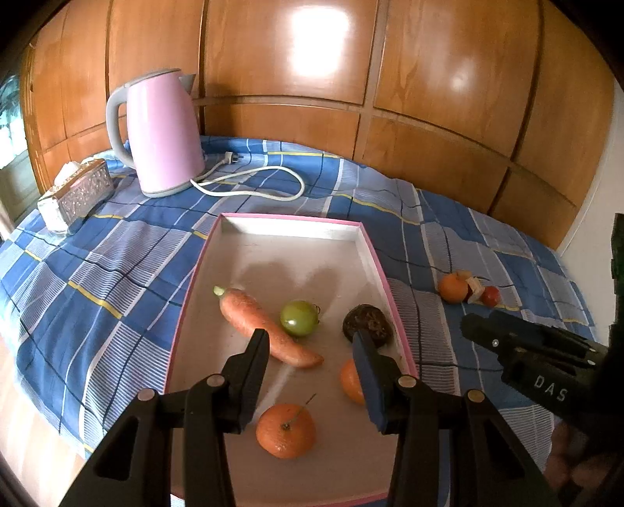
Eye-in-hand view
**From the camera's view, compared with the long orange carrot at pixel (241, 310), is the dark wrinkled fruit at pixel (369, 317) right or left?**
right

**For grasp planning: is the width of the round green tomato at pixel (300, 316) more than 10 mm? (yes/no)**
Yes.

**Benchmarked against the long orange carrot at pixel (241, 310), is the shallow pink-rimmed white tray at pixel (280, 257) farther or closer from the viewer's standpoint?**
farther

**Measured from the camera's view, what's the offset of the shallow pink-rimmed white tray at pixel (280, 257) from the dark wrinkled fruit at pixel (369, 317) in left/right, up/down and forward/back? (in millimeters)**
87 to the left, then 57 up, then 75 forward

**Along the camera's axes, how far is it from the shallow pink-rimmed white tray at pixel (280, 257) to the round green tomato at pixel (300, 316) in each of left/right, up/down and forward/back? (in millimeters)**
26 to the right, then 53 down, then 86 back

